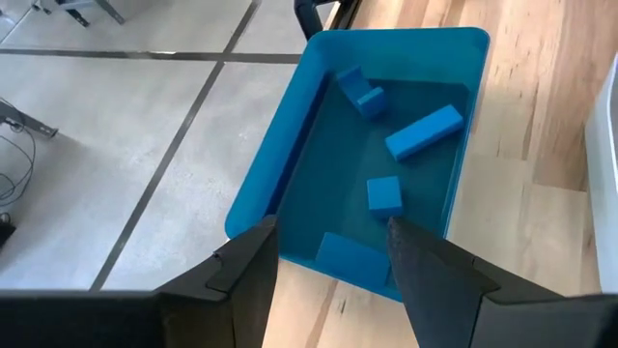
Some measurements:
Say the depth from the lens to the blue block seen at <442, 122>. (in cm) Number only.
30.9
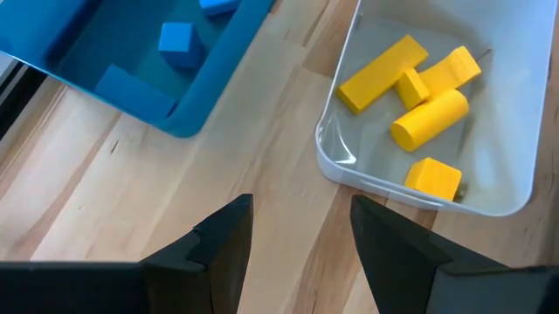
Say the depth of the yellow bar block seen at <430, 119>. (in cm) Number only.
23.7
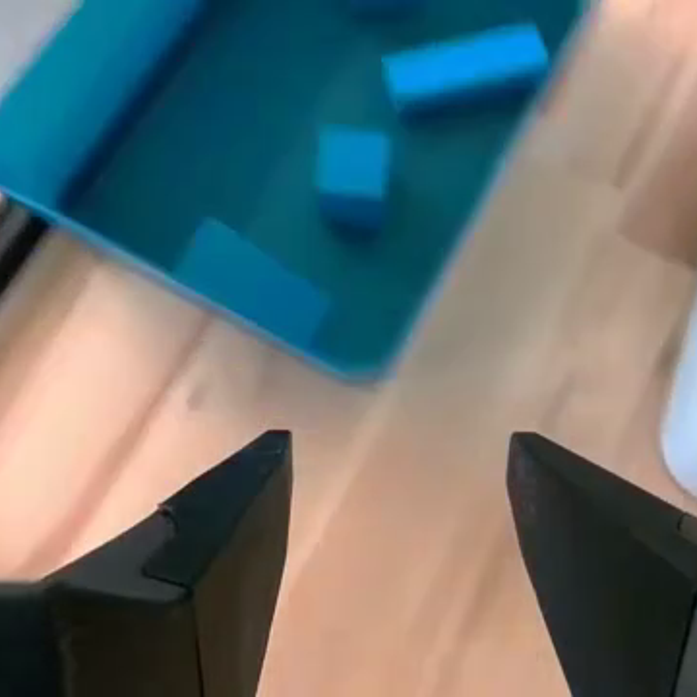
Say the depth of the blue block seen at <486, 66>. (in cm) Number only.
29.1
